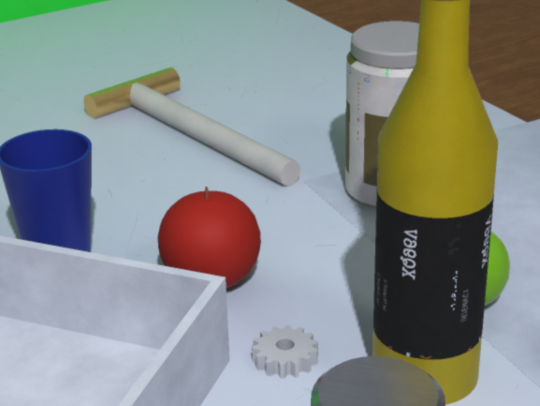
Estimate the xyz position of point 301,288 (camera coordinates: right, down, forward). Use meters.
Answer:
(0.026, 0.069, 0.909)

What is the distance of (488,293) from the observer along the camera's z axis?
0.85 metres

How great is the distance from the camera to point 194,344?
75.3cm

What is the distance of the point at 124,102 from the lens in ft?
3.98

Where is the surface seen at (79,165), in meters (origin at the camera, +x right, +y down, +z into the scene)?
(-0.152, -0.030, 0.890)

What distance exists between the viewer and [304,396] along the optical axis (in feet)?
2.59

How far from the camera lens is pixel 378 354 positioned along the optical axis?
0.79 meters

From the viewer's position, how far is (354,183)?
1.02 m

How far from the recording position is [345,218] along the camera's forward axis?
1006 mm

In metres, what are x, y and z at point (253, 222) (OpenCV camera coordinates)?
(-0.013, 0.016, 0.888)

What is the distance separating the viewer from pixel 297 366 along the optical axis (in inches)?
31.60

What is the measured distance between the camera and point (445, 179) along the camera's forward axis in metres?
0.69
